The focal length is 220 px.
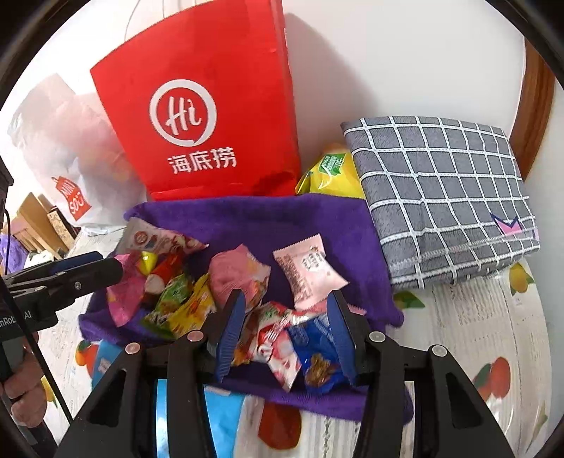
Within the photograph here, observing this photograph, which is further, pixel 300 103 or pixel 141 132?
pixel 300 103

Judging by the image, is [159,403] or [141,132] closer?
[159,403]

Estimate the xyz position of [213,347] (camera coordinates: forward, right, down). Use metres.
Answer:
(0.070, -0.027, 0.040)

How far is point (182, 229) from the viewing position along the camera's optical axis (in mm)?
282

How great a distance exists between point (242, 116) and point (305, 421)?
286 mm

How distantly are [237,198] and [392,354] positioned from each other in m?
0.24

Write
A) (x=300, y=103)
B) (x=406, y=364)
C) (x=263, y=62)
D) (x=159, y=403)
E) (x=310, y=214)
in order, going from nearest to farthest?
(x=406, y=364) → (x=159, y=403) → (x=263, y=62) → (x=310, y=214) → (x=300, y=103)

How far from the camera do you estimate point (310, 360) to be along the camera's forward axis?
131 mm

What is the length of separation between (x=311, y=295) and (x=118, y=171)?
0.33m

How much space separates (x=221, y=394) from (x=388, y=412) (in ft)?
0.37

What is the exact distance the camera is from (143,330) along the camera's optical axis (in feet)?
0.55

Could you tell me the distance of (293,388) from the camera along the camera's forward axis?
0.13m

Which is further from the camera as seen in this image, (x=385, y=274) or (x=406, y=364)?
(x=385, y=274)

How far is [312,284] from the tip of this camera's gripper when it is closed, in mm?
67

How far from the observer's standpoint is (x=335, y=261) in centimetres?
22.3

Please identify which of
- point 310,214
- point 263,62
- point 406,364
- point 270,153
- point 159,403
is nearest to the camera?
point 406,364

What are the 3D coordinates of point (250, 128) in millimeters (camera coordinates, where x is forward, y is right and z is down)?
(201, -37, -114)

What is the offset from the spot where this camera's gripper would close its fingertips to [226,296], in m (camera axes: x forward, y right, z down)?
(0.033, -0.048, 0.008)

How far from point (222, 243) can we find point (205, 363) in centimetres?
20.5

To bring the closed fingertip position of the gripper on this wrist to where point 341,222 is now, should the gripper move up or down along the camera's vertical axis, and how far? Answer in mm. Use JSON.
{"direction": "up", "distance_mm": 55}

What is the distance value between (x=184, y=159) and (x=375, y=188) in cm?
22.6

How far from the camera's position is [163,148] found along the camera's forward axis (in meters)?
0.22

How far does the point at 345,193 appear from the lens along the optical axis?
245 mm

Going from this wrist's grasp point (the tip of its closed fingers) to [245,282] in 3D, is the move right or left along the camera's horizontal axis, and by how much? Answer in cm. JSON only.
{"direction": "left", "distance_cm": 3.3}

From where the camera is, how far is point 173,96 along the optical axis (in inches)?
6.49

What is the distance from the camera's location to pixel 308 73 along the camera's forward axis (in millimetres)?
234

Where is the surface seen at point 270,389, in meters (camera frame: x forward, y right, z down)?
(0.131, -0.011, 0.109)
